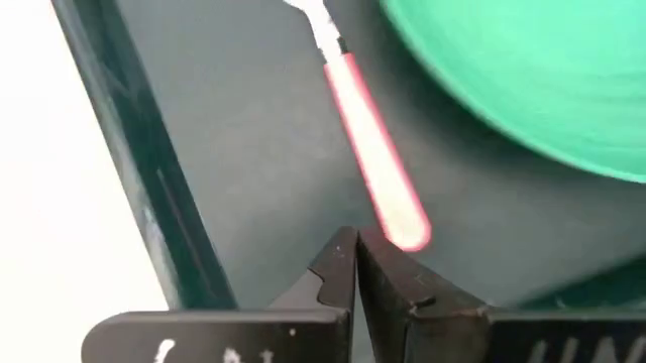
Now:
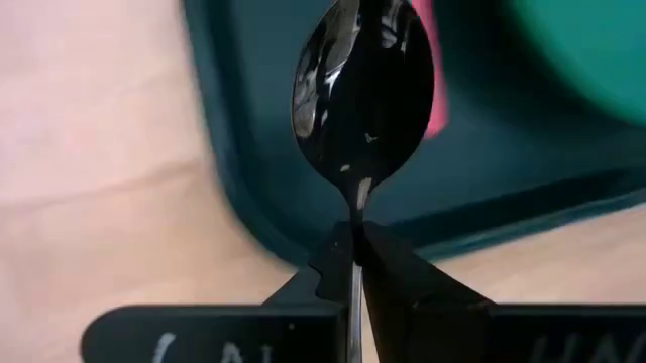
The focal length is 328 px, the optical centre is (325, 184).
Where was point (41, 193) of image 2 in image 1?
out of view
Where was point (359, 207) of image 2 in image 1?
moved
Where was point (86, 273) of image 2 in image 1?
out of view
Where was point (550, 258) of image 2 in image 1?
out of view
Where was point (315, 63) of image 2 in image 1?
moved
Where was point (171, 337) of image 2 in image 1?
on the gripper
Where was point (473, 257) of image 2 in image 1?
out of view
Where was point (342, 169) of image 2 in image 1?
out of view
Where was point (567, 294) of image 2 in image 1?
out of view
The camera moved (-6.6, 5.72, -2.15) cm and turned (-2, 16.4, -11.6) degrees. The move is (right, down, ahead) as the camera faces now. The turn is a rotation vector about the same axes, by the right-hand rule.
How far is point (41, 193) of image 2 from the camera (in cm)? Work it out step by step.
Match in image 1: out of view, so can't triangulate
Depth ≈ 14.3 cm
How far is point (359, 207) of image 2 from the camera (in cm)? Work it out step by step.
Match in image 1: it moved, so can't triangulate
Depth ≈ 10.3 cm
